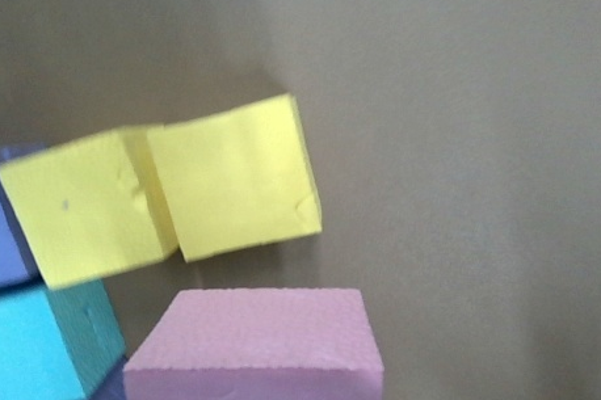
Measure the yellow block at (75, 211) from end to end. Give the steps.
True span ≈ 6.3 cm
Edges: (22, 227), (160, 188)
Span in pixels = √((160 - 22)² + (227 - 188)²) = 143 px
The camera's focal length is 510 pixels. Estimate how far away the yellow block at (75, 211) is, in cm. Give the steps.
Depth = focal length · true span / span in pixels = 510 · 6.3 / 143 = 22.5 cm
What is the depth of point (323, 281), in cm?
28.8
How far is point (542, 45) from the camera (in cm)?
25.1
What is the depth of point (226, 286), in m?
0.292
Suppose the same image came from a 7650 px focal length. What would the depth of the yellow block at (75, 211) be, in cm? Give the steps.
Depth = focal length · true span / span in pixels = 7650 · 6.3 / 143 = 337.0 cm
